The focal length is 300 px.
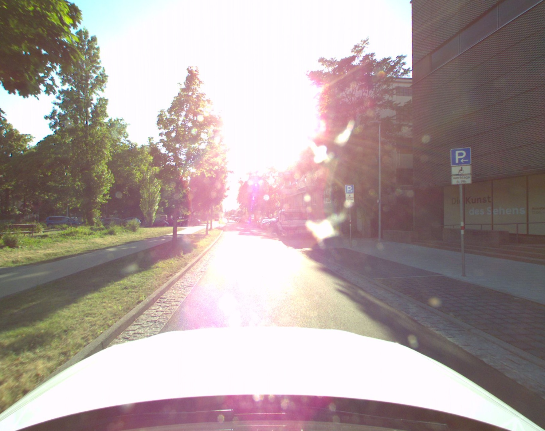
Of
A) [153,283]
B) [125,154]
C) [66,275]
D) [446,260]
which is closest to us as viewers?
[153,283]

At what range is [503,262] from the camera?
991 centimetres

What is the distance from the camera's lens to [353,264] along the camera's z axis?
32.5ft

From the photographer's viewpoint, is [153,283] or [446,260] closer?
[153,283]

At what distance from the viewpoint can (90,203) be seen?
3044 centimetres

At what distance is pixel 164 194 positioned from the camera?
211 ft

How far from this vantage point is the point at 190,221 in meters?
52.6

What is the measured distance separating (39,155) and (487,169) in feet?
193

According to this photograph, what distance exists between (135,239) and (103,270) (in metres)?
11.5

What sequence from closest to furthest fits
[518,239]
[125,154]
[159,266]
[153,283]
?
1. [153,283]
2. [159,266]
3. [518,239]
4. [125,154]

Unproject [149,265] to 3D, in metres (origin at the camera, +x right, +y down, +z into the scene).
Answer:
(-3.78, 1.49, 8.82)

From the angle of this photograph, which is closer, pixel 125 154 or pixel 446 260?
pixel 446 260

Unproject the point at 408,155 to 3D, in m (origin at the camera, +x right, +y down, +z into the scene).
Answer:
(12.30, -5.44, 28.36)

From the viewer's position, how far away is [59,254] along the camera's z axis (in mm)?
10292

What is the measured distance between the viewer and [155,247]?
1362cm

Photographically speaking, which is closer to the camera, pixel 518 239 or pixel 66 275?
pixel 66 275

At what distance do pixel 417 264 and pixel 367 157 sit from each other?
419 inches

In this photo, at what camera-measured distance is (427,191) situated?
759 inches

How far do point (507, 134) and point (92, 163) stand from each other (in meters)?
31.9

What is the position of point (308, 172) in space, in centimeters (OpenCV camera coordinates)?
(231, -285, 2003)

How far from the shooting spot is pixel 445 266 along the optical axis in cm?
918

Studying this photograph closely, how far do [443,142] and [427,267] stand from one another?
37.6ft

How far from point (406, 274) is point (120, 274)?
24.0ft
